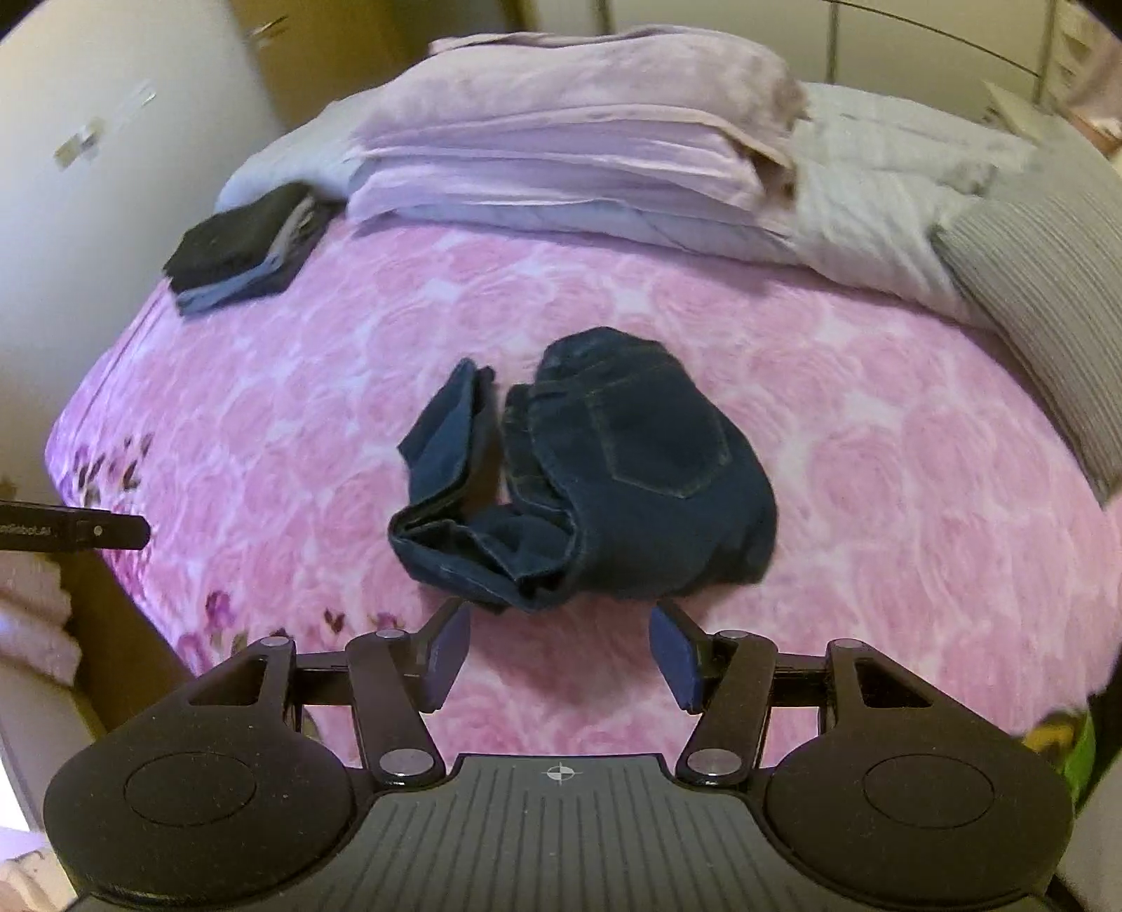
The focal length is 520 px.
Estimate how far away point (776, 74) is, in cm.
60.3
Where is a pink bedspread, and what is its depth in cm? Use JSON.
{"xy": [944, 533], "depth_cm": 43.9}
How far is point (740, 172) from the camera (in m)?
0.521
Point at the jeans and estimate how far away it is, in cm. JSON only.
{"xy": [687, 504], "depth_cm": 45.5}
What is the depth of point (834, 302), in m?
0.614
